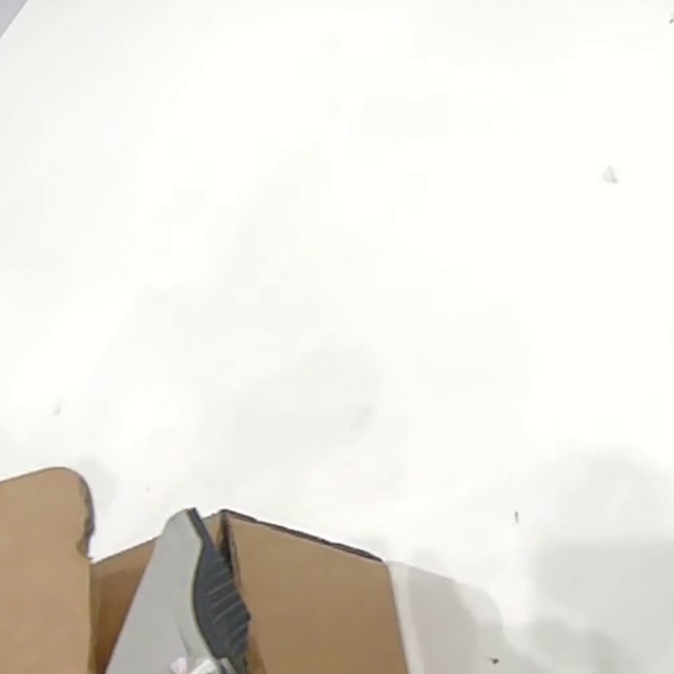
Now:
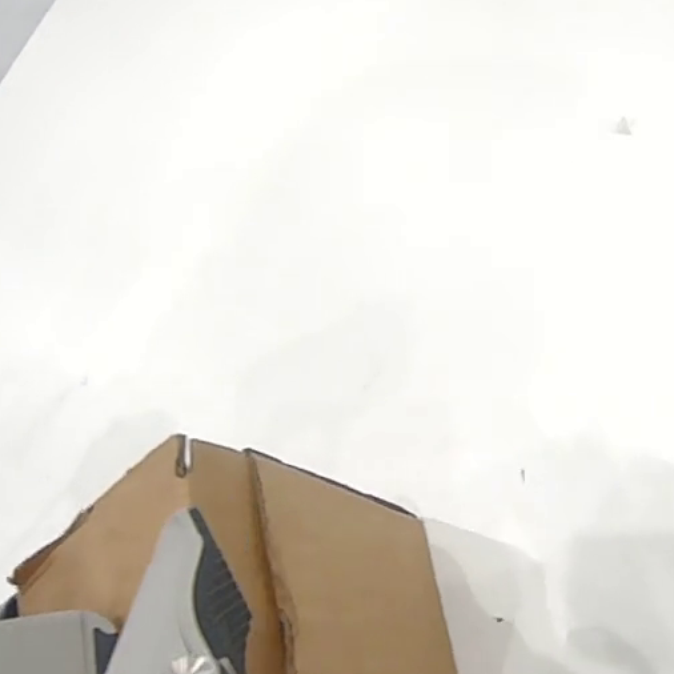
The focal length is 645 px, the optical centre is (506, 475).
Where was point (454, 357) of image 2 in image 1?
[419, 402]
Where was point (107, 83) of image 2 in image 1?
[69, 105]
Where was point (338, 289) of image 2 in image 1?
[305, 330]
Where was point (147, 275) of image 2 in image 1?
[110, 305]
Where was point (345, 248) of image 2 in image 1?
[312, 289]
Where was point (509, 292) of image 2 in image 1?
[472, 341]
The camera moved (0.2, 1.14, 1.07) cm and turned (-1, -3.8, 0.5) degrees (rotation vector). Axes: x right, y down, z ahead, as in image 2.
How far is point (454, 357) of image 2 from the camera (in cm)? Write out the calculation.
Match in image 1: (419, 402)
Lens distortion: small
With the camera's turn undone = (419, 402) rotated by (1, 3.8, -0.5) degrees = (461, 392)
Parallax in y = 392 - 357 = 35 px
Pixels from centre = 392 - 475 = -83 px
Depth = (focal length × move down - pixels from centre × move ahead) / parallax = (645 × 1.14 - (-83) × 1.07) / 35 = (735.3 - (-88.81)) / 35 = 824.11 / 35 = 23.5 cm
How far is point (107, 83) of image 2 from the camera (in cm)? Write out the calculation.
Match in image 1: (69, 105)
Lens distortion: too large to triangulate
Depth ≈ 40.8 cm
